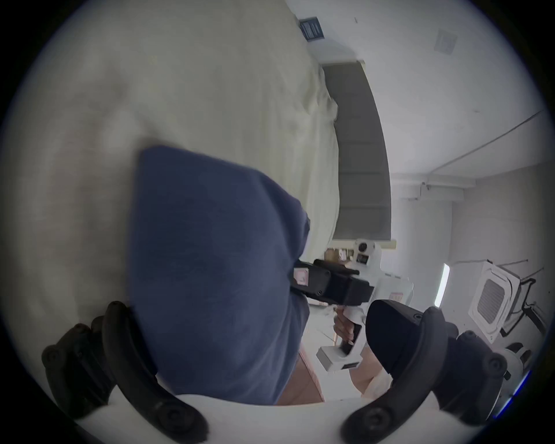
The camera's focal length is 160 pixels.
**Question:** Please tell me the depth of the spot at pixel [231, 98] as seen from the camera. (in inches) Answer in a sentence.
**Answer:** In this image, the depth of the spot at pixel [231, 98] is roughly 4.9 in.

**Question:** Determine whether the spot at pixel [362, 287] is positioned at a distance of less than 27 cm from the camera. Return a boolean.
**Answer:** true

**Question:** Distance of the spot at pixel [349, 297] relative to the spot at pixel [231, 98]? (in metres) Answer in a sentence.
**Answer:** The estimated distance from the spot at pixel [349, 297] to the spot at pixel [231, 98] is 0.233 m.

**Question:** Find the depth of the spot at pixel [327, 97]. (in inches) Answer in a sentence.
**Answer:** From where the picture was taken, the spot at pixel [327, 97] is about 25.8 in away.

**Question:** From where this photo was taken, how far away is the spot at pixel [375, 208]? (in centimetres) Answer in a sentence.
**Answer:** Seen from the camera, the spot at pixel [375, 208] lies at a depth of 66.7 cm.

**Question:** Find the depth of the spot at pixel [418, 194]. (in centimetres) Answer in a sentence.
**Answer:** Seen from the camera, the spot at pixel [418, 194] lies at a depth of 363.9 cm.

